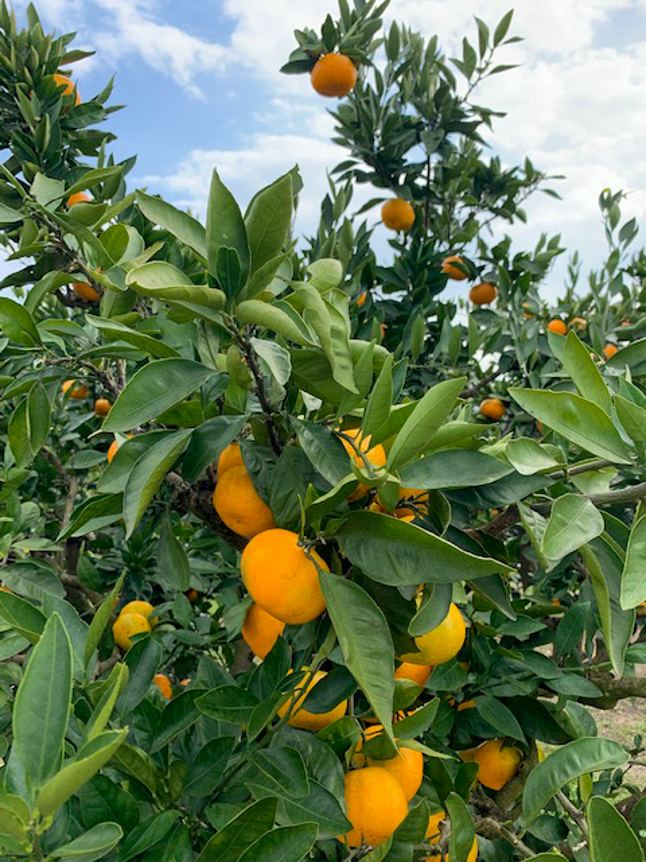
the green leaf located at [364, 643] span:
10.7 centimeters
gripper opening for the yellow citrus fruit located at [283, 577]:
6.5 centimeters
